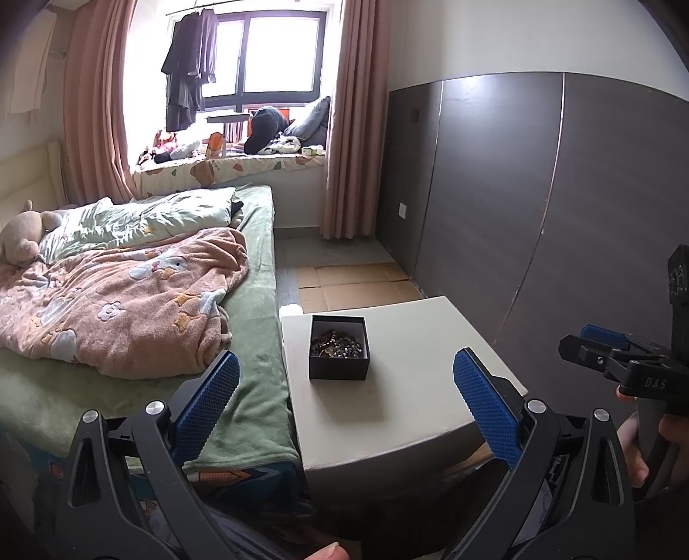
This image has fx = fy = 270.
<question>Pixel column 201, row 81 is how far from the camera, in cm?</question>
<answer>about 160.7 cm</answer>
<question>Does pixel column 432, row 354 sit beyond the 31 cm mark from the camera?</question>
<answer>yes</answer>
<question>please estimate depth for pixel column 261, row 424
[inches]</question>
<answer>about 14.7 in</answer>
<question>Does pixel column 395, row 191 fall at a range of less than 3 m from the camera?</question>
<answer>yes</answer>
